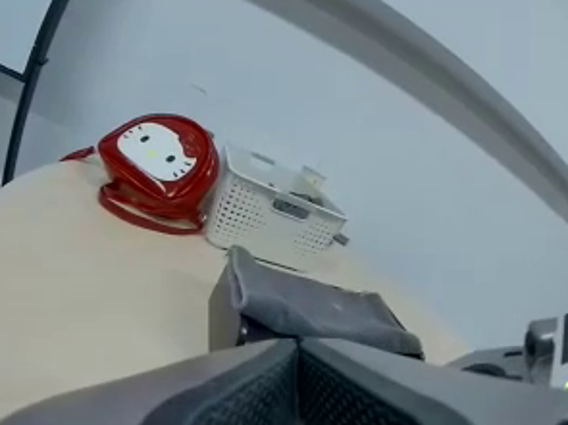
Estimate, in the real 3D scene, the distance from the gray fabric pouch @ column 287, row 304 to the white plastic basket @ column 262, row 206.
Going straight from the gray fabric pouch @ column 287, row 304 to the white plastic basket @ column 262, row 206 covers 9.3 inches.
